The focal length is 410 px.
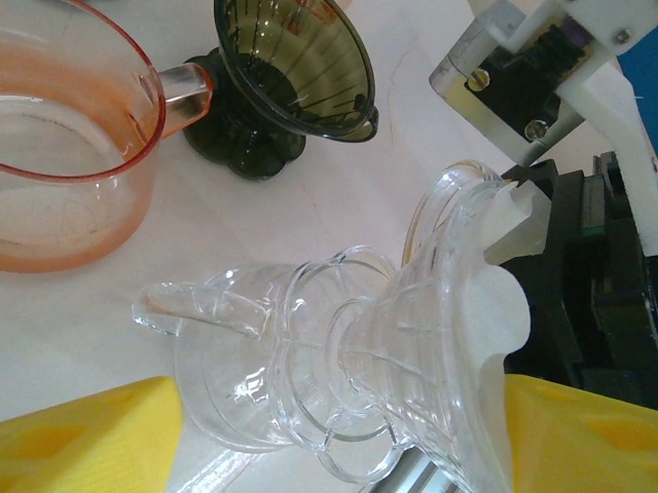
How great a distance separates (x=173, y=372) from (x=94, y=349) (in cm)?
4.1

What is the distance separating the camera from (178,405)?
93 millimetres

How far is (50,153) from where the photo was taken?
0.677ft

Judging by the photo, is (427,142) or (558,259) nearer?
(558,259)

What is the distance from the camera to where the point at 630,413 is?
70 millimetres

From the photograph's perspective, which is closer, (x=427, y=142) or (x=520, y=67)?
(x=520, y=67)

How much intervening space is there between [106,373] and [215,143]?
0.146m

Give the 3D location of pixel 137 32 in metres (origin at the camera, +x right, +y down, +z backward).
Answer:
(-0.122, -0.136, -0.253)

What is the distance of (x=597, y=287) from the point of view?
0.330 feet

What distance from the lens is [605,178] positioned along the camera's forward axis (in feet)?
0.447

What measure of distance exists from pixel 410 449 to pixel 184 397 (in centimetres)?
18.7

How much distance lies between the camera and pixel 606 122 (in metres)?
0.100

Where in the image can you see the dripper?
[360, 339]

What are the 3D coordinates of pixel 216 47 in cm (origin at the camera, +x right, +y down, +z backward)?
(-7.9, -13.9, -28.0)

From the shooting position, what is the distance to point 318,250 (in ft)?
0.989

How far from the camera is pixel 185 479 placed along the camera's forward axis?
0.208m

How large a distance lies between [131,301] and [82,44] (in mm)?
123

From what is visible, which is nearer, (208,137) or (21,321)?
(21,321)

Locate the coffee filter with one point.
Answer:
(494,298)
